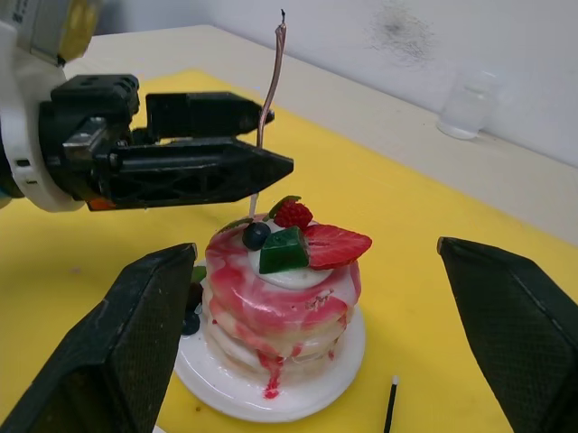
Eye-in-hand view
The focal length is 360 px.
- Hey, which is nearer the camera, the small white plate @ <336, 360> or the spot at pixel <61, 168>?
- The spot at pixel <61, 168>.
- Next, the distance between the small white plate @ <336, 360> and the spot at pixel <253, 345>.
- About 0.059 m.
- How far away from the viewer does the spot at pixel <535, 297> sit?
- About 0.066 m.
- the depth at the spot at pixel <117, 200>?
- About 0.144 m.
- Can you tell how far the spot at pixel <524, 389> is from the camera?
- About 0.067 m.
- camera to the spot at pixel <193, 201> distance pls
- About 0.150 m.
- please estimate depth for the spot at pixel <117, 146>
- About 0.141 m.
